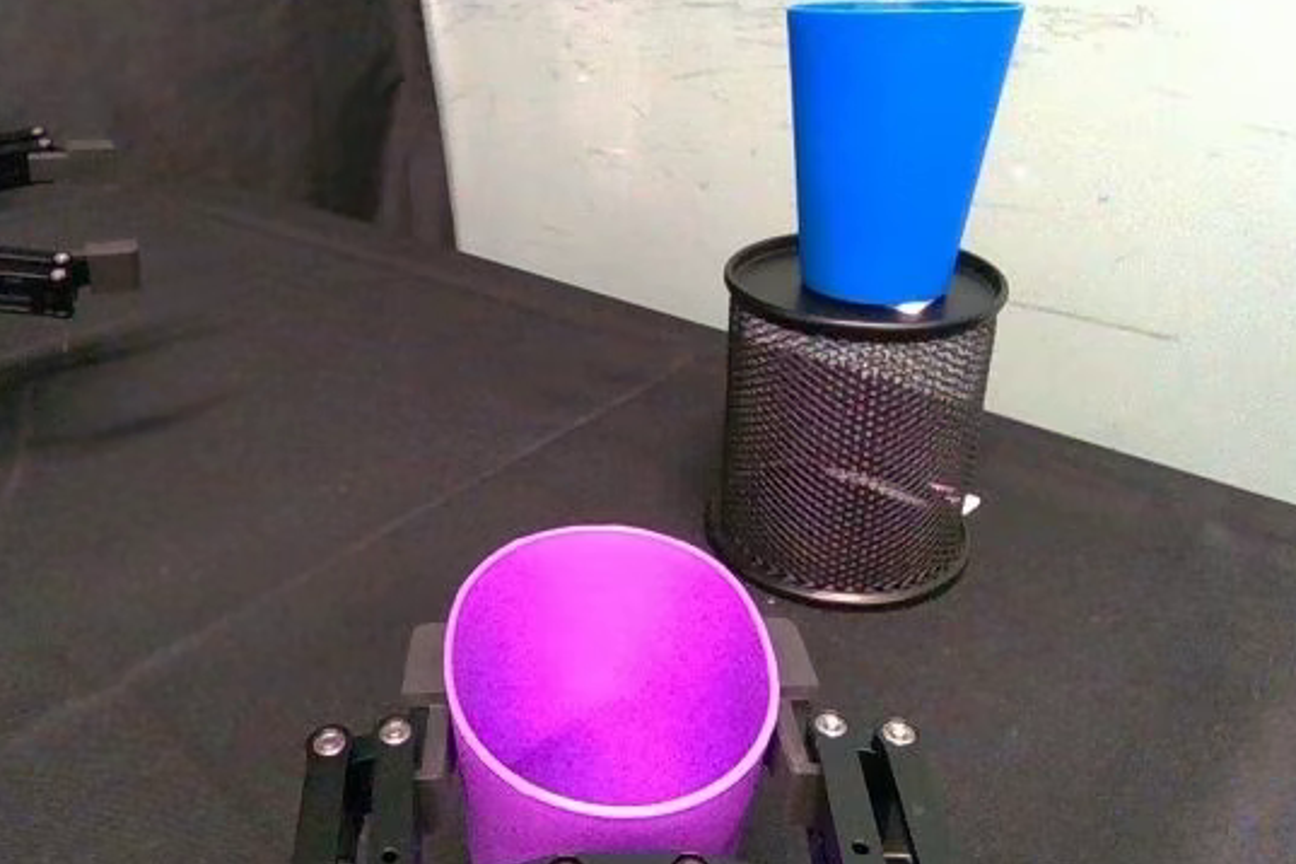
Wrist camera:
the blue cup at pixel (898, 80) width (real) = 50 millimeters
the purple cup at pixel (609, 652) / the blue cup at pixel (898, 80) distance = 168 millimeters
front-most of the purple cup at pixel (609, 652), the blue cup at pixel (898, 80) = the purple cup
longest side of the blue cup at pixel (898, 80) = 86 millimeters
